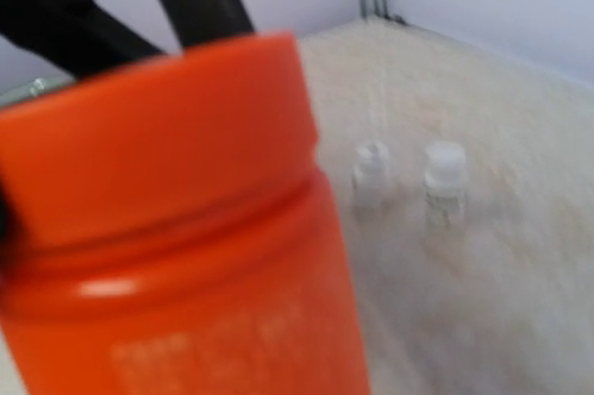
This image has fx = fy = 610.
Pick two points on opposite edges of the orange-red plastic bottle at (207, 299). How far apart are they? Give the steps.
True span ~ 4.6 cm
Edge pixels: (6, 339), (347, 273)
Span in the image = sqrt((347 - 6)**2 + (339 - 273)**2) = 347 px
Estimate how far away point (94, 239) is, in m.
0.062
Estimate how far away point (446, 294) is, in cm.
40.5
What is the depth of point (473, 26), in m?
0.780
